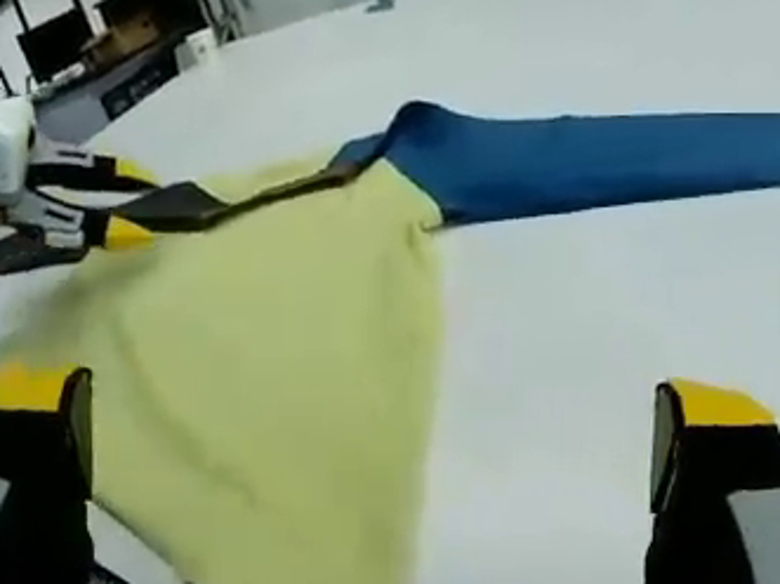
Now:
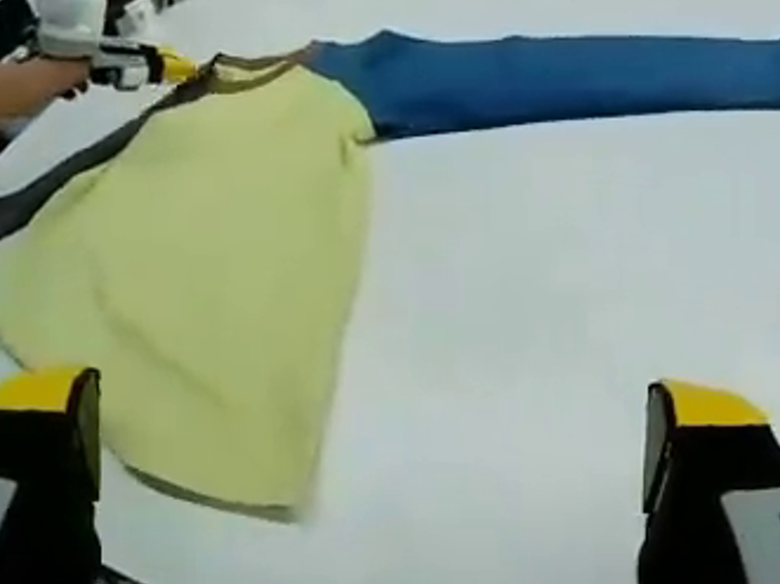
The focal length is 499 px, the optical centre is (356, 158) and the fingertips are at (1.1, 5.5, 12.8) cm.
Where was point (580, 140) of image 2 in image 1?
[639, 223]
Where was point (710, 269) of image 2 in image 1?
[748, 352]
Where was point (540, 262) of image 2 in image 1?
[592, 350]
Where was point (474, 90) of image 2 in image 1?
[533, 169]
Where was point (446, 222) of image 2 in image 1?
[505, 309]
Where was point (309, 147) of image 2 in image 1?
[370, 233]
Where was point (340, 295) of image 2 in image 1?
[413, 405]
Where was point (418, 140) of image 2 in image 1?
[486, 225]
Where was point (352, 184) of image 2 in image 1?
[421, 278]
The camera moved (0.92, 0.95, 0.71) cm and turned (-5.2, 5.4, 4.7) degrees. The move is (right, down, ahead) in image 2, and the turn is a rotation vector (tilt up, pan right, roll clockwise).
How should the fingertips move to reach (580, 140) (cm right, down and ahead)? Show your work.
In image 1: (639, 223)
Lens distortion: too large to triangulate
Estimated depth ≈ 26.7 cm
Right of the camera ≈ 12.9 cm
Down from the camera ≈ -1.1 cm
From the fingertips = (right, down, depth) - fingertips = (12.9, -1.1, 26.7) - (1.1, 5.5, 12.8) = (11.8, -6.6, 13.9) cm
Between the fingers? no
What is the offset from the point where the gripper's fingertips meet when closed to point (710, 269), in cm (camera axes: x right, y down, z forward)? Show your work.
In image 1: (748, 352)
Lens distortion: too large to triangulate
Estimated depth ≈ 16.9 cm
Right of the camera ≈ 15.0 cm
Down from the camera ≈ 4.7 cm
From the fingertips = (right, down, depth) - fingertips = (15.0, 4.7, 16.9) - (1.1, 5.5, 12.8) = (13.9, -0.8, 4.1) cm
Between the fingers? no
